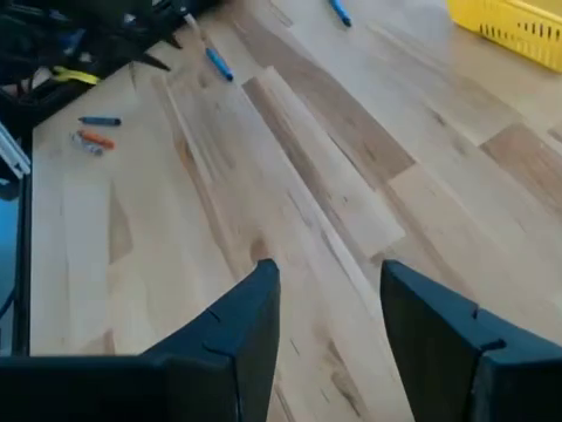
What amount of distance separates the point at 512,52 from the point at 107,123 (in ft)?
1.610

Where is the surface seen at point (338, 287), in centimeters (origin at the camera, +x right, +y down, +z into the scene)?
(4.4, 5.8, 28.6)

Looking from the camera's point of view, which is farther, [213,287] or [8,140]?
[8,140]

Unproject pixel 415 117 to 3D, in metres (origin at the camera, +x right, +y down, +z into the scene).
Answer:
(0.120, -0.084, 0.335)

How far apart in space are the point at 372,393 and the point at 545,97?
0.264 meters

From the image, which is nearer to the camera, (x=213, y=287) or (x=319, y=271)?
(x=319, y=271)

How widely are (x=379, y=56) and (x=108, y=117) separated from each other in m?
0.379

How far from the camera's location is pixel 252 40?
49.9 cm

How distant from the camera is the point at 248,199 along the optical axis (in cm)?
36.5

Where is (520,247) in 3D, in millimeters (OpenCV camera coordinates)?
(162, 25, 247)

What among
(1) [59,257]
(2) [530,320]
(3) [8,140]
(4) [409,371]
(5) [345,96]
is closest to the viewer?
(4) [409,371]

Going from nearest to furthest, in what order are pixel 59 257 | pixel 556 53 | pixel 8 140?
1. pixel 556 53
2. pixel 59 257
3. pixel 8 140

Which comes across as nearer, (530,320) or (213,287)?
(530,320)

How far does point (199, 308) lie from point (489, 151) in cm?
27.0

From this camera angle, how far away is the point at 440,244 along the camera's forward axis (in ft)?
0.887

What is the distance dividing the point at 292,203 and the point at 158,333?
16.1 centimetres

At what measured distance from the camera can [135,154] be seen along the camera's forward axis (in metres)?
0.476

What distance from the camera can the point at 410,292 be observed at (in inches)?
3.23

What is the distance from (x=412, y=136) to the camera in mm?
326

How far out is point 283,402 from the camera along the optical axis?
0.859ft

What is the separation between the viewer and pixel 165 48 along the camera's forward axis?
58.2 cm

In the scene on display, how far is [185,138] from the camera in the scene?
17.76 inches

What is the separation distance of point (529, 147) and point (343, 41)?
236 millimetres
